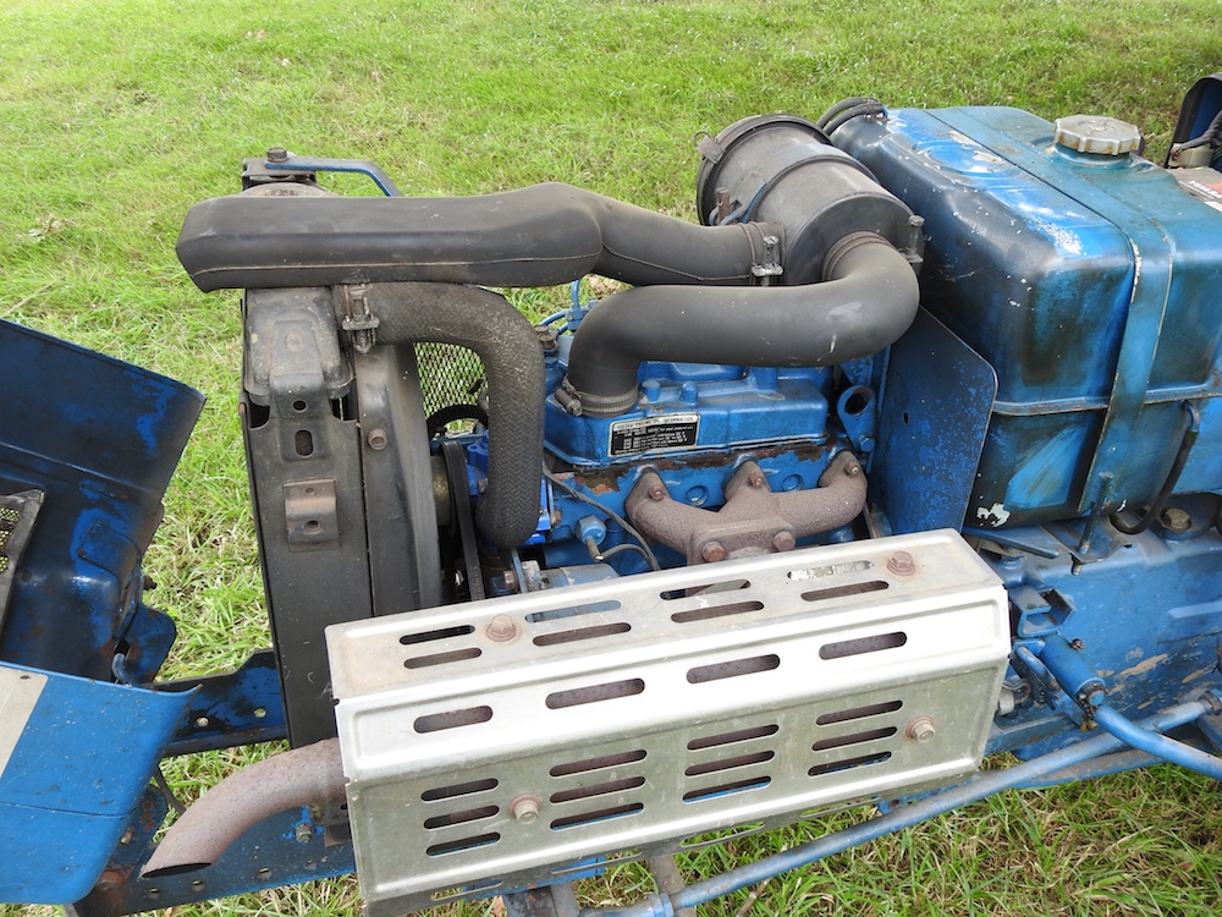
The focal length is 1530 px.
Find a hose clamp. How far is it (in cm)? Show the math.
Pixel: (595, 401)
Edges: (556, 399), (634, 404)
Size in pixels = √((634 - 556)² + (404 - 399)²) = 78 px
Physical size ≈ 7.2 cm
Depth = focal length × physical size / size in pixels = 1530 × 7.2 / 78 = 141.2 cm
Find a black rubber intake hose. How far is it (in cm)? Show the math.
Pixel: (456, 242)
Edges: (182, 237), (779, 232)
Size in pixels = √((779 - 182)² + (237 - 232)²) = 597 px
Physical size ≈ 48.4 cm
Depth = focal length × physical size / size in pixels = 1530 × 48.4 / 597 = 124.0 cm
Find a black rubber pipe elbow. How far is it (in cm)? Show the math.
Pixel: (747, 324)
Edges: (568, 363), (918, 287)
Size in pixels = √((918 - 568)² + (363 - 287)²) = 358 px
Physical size ≈ 30.6 cm
Depth = focal length × physical size / size in pixels = 1530 × 30.6 / 358 = 130.8 cm
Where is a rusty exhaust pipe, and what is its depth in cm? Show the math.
Pixel: (248, 805)
Edges: (141, 871), (339, 753)
Size in pixels = √((339 - 141)² + (871 - 753)²) = 230 px
Physical size ≈ 17.5 cm
Depth = focal length × physical size / size in pixels = 1530 × 17.5 / 230 = 116.4 cm
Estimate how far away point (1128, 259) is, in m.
1.315
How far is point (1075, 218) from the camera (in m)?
1.347
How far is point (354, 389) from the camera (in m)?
1.206
